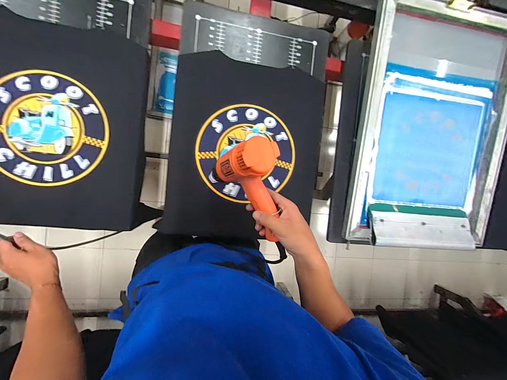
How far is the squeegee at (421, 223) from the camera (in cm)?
64.5
